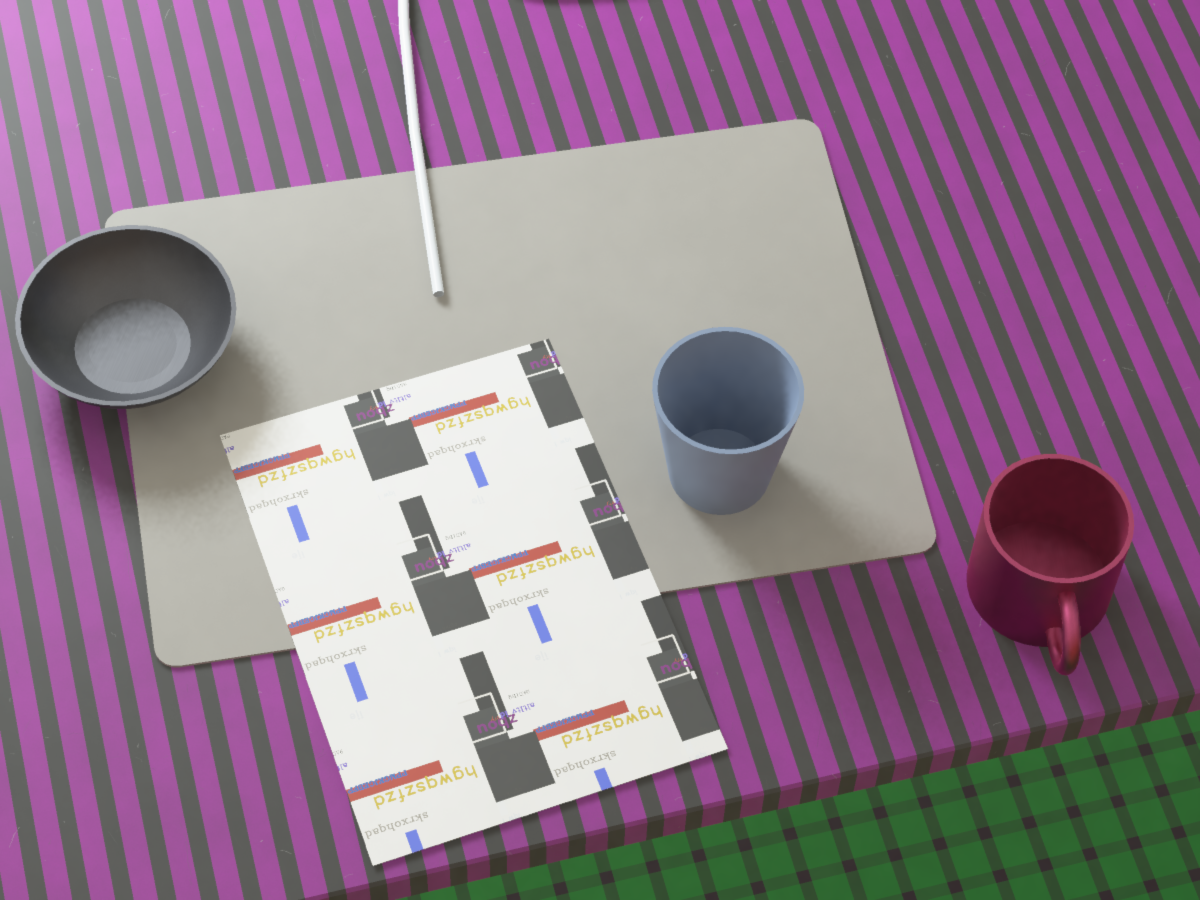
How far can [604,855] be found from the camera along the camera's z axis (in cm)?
254.5

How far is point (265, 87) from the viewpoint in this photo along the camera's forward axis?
1.861 m

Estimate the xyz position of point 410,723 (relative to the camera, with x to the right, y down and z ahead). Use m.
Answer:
(-0.107, 0.155, 1.616)

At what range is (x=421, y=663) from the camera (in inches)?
64.42

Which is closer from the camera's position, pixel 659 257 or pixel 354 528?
pixel 354 528

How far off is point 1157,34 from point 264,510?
68.3 cm

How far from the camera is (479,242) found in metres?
1.796

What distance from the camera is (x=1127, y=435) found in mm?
1732

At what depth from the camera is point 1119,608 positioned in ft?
5.472

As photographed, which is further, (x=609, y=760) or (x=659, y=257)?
(x=659, y=257)

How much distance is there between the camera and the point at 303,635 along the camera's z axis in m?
1.644

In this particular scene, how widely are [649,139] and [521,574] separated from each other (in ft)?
1.091

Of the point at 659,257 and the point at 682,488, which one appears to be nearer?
the point at 682,488

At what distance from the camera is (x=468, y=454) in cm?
171.2

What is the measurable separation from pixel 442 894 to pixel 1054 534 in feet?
3.243

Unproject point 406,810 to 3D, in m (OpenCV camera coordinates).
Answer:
(-0.107, 0.200, 1.587)

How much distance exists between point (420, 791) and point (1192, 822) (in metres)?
1.177
